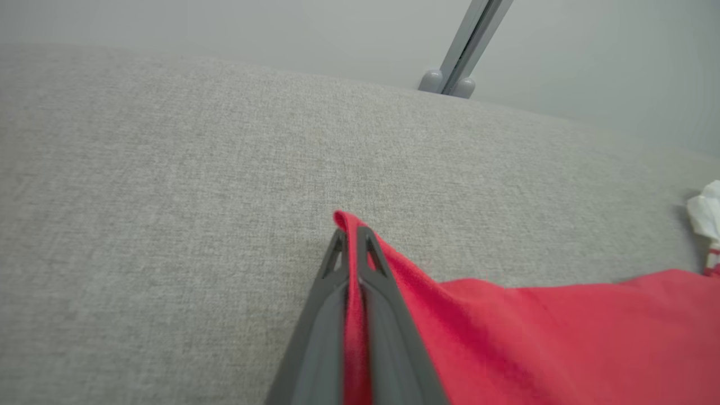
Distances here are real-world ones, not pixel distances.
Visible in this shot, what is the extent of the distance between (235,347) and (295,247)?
0.144 ft

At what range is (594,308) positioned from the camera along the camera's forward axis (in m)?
0.129

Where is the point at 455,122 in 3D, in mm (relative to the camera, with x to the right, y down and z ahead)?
(76, -74, 219)

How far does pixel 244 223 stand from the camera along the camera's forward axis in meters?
0.122

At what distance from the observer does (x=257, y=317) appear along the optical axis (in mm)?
101

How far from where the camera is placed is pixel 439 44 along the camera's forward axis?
0.494 metres

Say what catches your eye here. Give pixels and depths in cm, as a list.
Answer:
- grey post [472,39]: 49.9 cm

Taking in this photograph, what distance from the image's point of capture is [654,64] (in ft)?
1.735

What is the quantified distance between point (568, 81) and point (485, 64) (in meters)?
0.197

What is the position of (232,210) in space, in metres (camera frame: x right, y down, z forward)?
(-0.058, -0.002, 0.124)

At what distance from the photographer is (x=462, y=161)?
7.28 inches

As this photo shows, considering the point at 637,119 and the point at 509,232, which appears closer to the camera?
the point at 509,232

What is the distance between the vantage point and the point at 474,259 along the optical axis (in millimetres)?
137

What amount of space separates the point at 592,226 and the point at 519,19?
0.470m

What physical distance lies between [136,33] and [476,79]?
2.037 feet

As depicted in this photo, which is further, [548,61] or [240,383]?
[548,61]

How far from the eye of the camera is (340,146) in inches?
6.58
